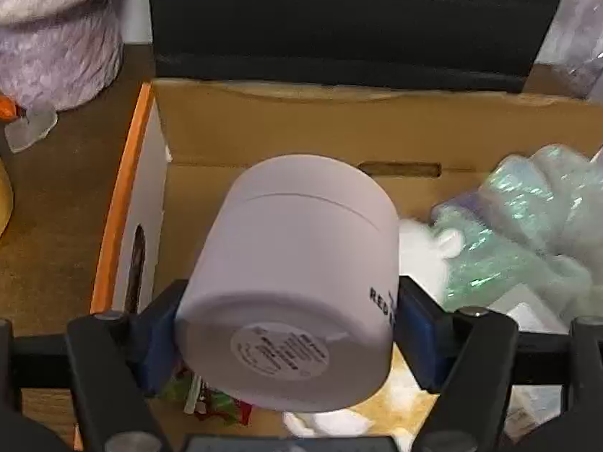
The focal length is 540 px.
(1) Work out how far the cardboard box is from the camera's viewpoint. In cm, please. Number only.
Solution: 32.9
(2) From end to end, how long is the pale jar? In cm, please. Number only.
Solution: 6.9
(3) Does a 3.5 cm opening suffice to grasp the pale jar across its width? (Y/N)
Solution: N
